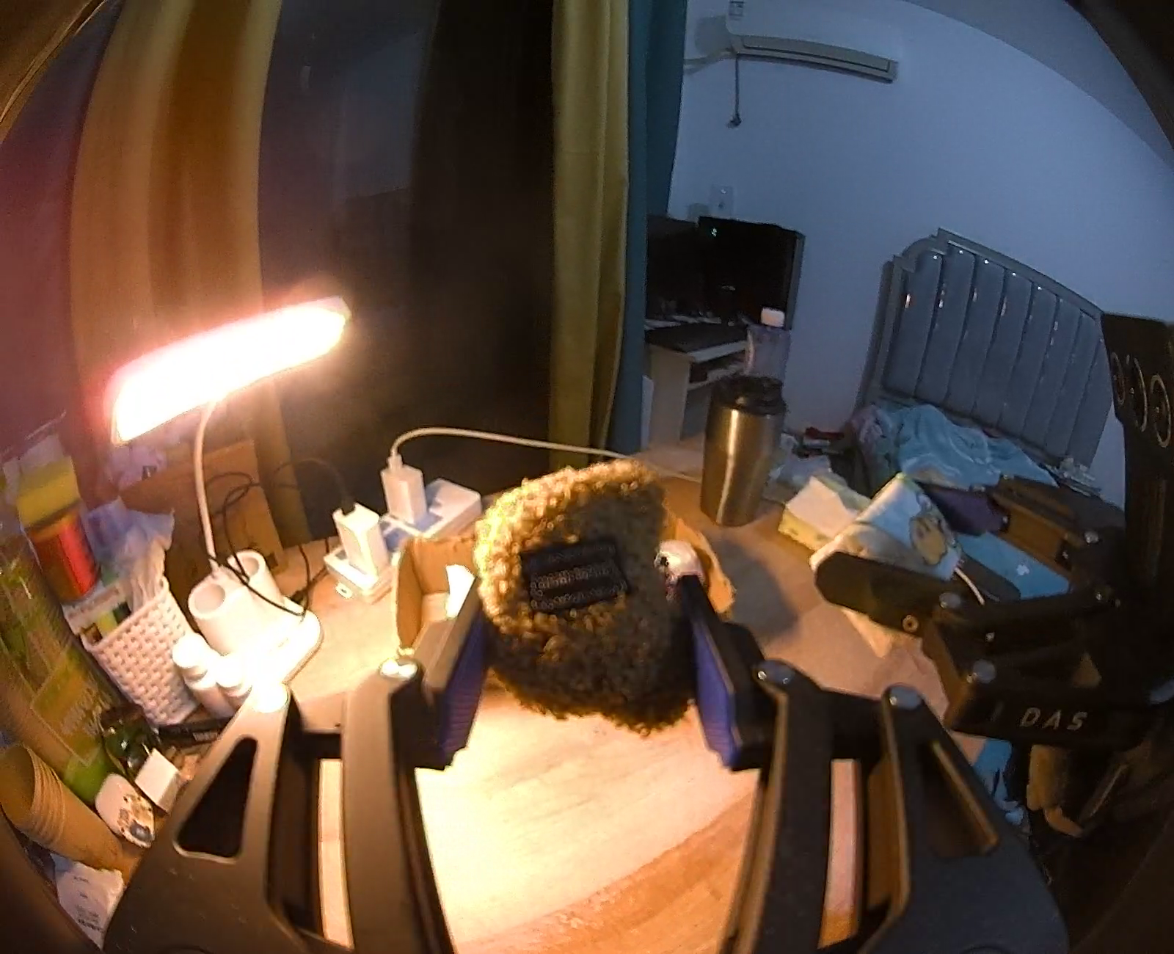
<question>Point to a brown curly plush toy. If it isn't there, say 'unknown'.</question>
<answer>column 583, row 585</answer>
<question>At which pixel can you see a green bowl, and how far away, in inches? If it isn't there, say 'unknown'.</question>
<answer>unknown</answer>
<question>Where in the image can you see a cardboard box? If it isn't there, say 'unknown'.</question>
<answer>column 424, row 585</answer>
